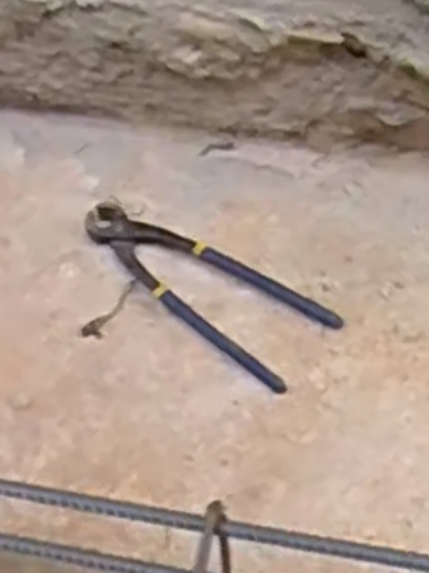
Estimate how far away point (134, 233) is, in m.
0.738
